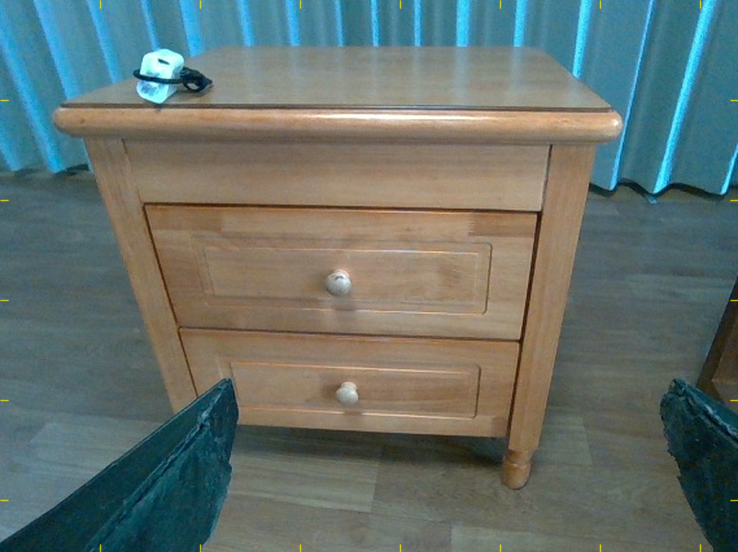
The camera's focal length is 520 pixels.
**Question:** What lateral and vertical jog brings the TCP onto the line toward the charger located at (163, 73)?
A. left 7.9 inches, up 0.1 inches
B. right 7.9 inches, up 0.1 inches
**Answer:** A. left 7.9 inches, up 0.1 inches

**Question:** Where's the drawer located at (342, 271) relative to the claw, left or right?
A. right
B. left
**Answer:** B. left

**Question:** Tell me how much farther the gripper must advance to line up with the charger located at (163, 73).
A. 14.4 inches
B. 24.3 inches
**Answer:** A. 14.4 inches

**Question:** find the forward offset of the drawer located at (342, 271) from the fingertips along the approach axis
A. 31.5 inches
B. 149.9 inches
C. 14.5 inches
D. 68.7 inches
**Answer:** C. 14.5 inches

